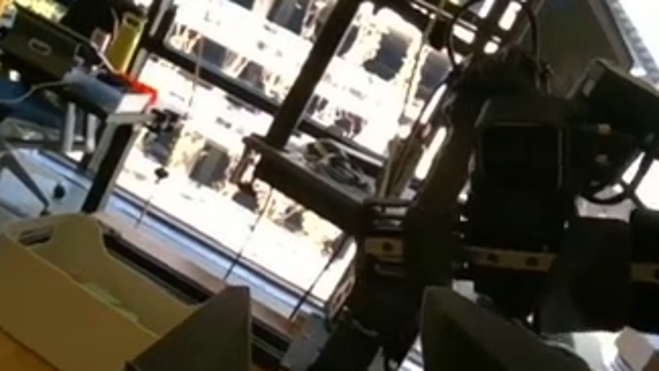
**Question:** Range to pixel (74, 76)? Measure in centimetres. No need to be exact.
**Answer:** 206 cm

**Question:** the depth at pixel (185, 189)? Measure in centimetres. No need to be exact.
**Answer:** 349 cm

**Question:** What's the depth of pixel (23, 55) in this frame? Measure in centimetres. No need to be exact.
**Answer:** 205 cm

**Question:** Find the distance between pixel (365, 45) and the camera. Measure in centimetres. No need to be exact.
**Answer:** 328 cm

**Question:** What distance is pixel (209, 84) from the camera at? Measure in centimetres. No need to be exact.
**Answer:** 348 cm

